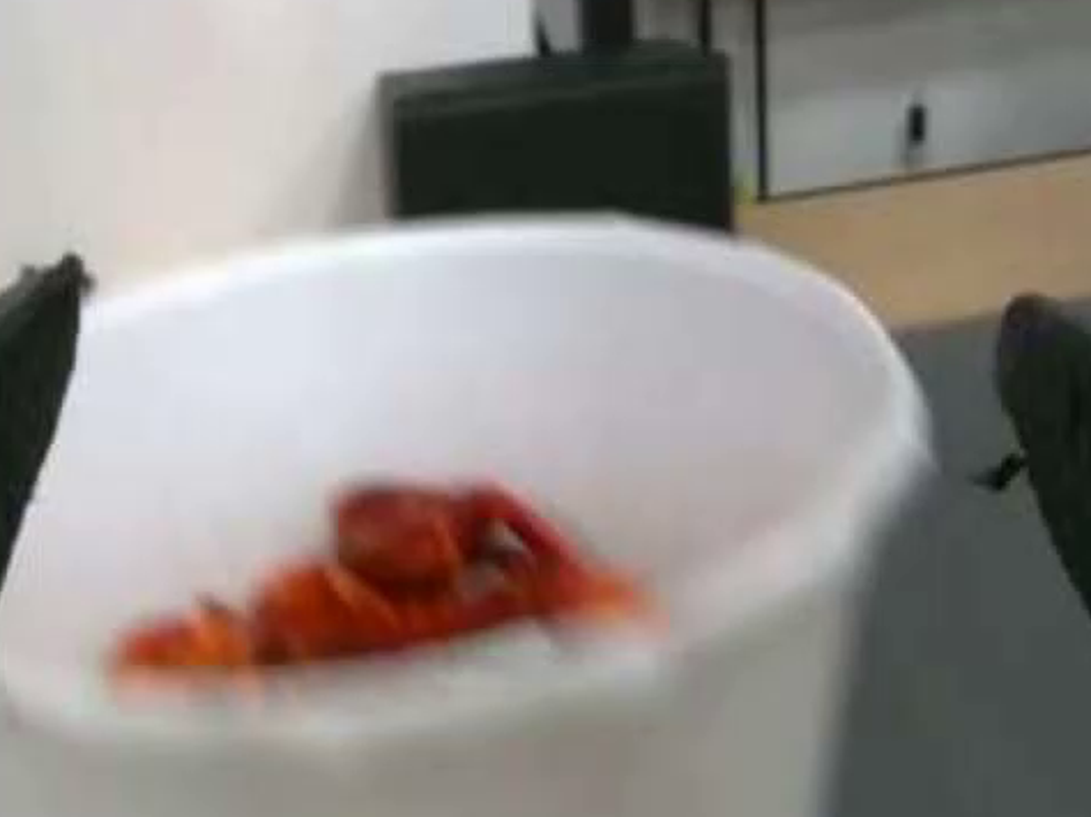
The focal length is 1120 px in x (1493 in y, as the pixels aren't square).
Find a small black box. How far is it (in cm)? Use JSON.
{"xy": [629, 127], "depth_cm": 65.3}
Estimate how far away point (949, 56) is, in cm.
296.7
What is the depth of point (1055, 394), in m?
0.11
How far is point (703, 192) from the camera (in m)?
0.67
